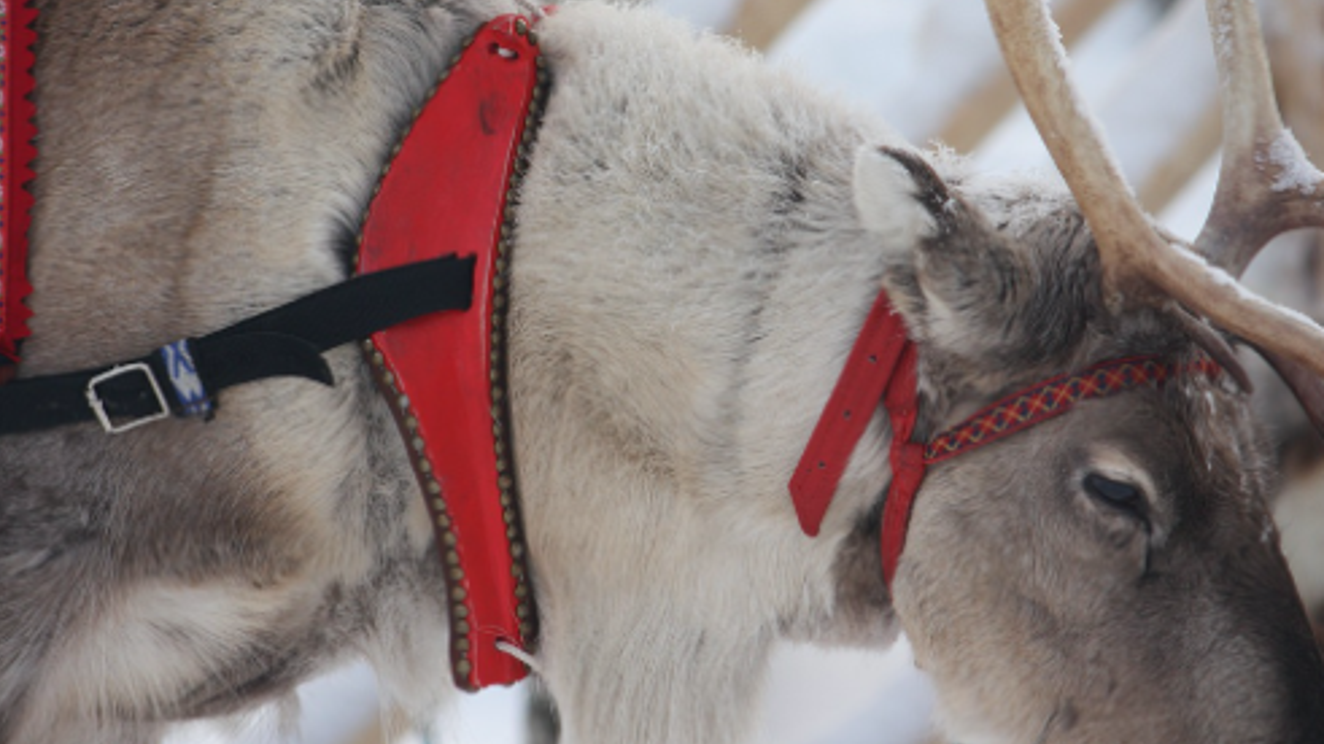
(1) Looking at this photo, what's the depth of the surface at (748, 559) in m? Answer in a sentence.
Solution: The camera is separated from the surface at (748, 559) by 1.43m.
(2) what depth is the black nylon strap at (211, 354) at
Use m. Answer in a sentence.
Solution: The camera sees the black nylon strap at (211, 354) at a depth of 1.38m.
(3) What is the depth value of the decorative red headband at (899, 394) in m? Answer in a sentence.
Solution: Along the camera's viewing axis, the decorative red headband at (899, 394) is 1.38m out.
(4) Give the 3D distance separating the decorative red headband at (899, 394) and the black nylon strap at (211, 354). Use m. Answer in a sentence.
Solution: The distance of the decorative red headband at (899, 394) from the black nylon strap at (211, 354) is about 0.36m.
(5) How far does the camera sit from the red leather collar piece at (465, 346) in m? Answer in a sentence.
Solution: Relative to the camera, the red leather collar piece at (465, 346) sits at a depth of 1.40m.
(6) I'd like to know the distance between the red leather collar piece at (465, 346) and the surface at (718, 597). Use m. Answer in a sentence.
Solution: The segment joining the red leather collar piece at (465, 346) and the surface at (718, 597) has a length of 0.20m.
(7) the depth at the surface at (589, 597) in m? Answer in a sentence.
Solution: The estimated depth of the surface at (589, 597) from the camera is 1.46m.
